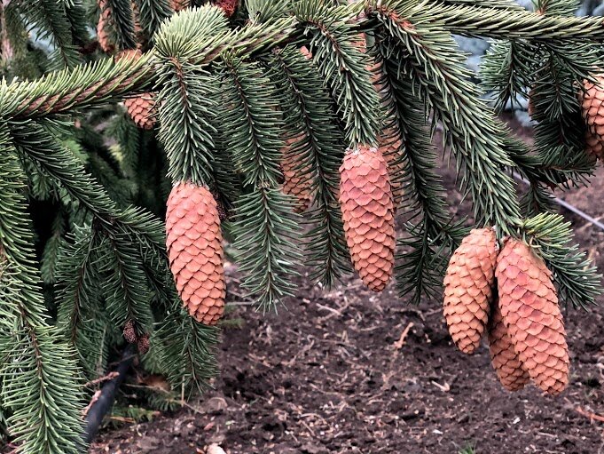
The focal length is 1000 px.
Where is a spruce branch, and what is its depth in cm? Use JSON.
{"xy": [451, 103], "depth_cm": 71.6}
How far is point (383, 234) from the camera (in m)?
0.689
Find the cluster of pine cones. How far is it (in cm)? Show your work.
Position in the image: (507, 311)
Endpoints: (466, 236), (555, 393)
Size in the image = √((555 - 466)² + (393 - 236)²) = 180 px
Real size ≈ 11.8 cm
Distance from the camera = focal length · real size / size in the image = 1000 · 11.8 / 180 = 65.6 cm
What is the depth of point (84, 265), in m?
0.887
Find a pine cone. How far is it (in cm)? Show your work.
Position in the image: (532, 316)
Endpoints: (509, 240), (555, 393)
Size in the image = √((555 - 509)² + (393 - 240)²) = 160 px
Real size ≈ 10.3 cm
Distance from the camera = focal length · real size / size in the image = 1000 · 10.3 / 160 = 64.4 cm
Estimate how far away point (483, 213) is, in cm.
69.6
